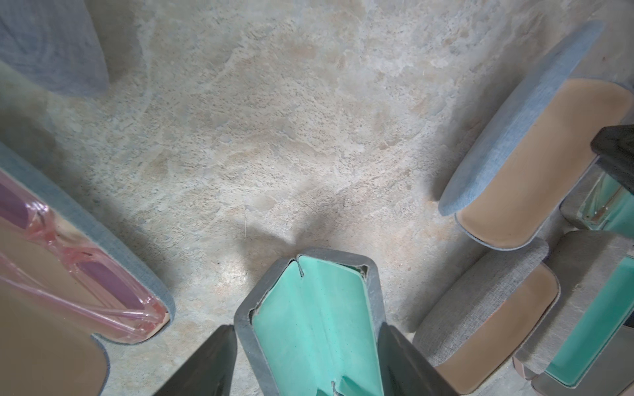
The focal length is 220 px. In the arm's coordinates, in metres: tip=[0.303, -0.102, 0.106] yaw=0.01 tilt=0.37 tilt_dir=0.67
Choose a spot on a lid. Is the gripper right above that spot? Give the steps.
Lid: at (520, 110)
Going straight down, the gripper lands at: (275, 243)
Error right in the picture ≈ 0.172 m
Error up in the picture ≈ 0.094 m
Picture right, in the arm's axes = (cos(yaw), sin(yaw)) = (cos(0.01), sin(0.01)) = (1.000, 0.010)
Picture up, in the arm's axes = (-sin(yaw), cos(yaw)) = (-0.010, 1.000)
Move = error right · picture right + error up · picture up = 0.172 · (1.000, 0.010) + 0.094 · (-0.010, 1.000) = (0.171, 0.096) m
New position = tip + move = (0.303, -0.102) + (0.171, 0.096) = (0.474, -0.006) m
Length of the move = √(0.171² + 0.096²) = 0.196 m
Lined up (within 0.02 m)? 0.196 ≥ 0.02, so no
